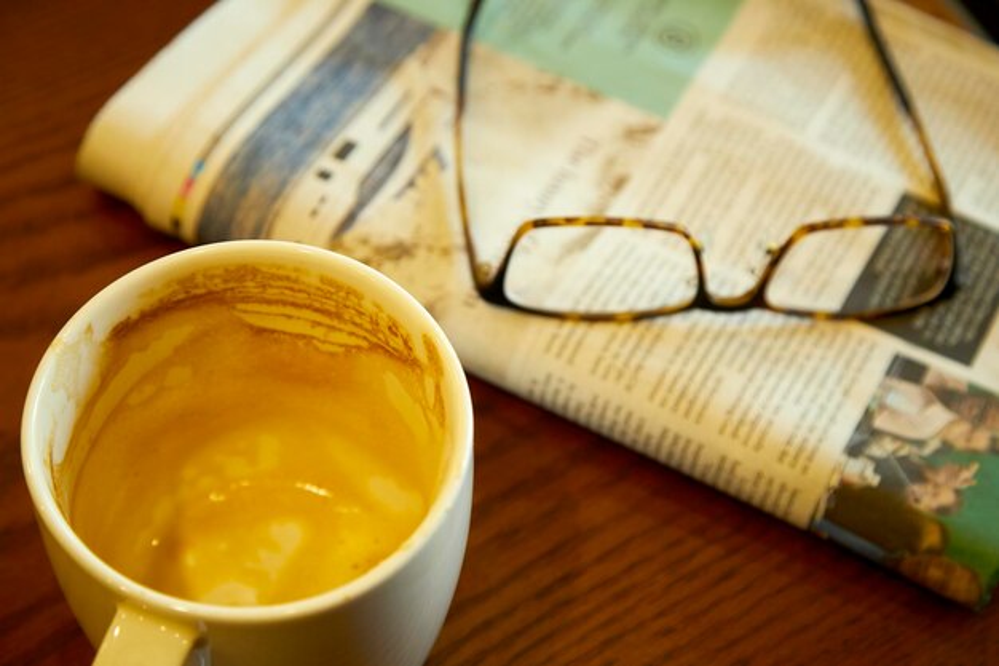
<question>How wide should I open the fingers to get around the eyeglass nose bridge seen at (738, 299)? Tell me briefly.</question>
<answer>Probably around 0.02 metres.</answer>
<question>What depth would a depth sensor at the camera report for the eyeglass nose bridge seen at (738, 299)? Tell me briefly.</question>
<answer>Around 0.45 metres.</answer>
